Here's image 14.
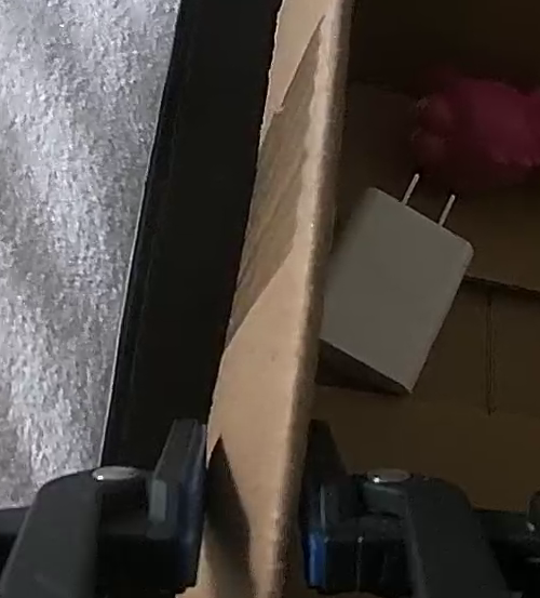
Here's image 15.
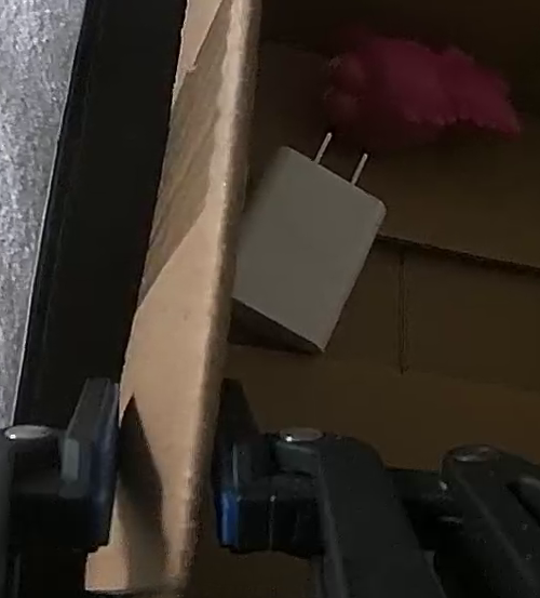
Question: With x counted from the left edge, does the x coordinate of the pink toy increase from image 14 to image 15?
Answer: no

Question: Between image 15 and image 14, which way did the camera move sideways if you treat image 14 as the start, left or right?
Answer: right

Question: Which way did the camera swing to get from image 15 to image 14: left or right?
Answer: left

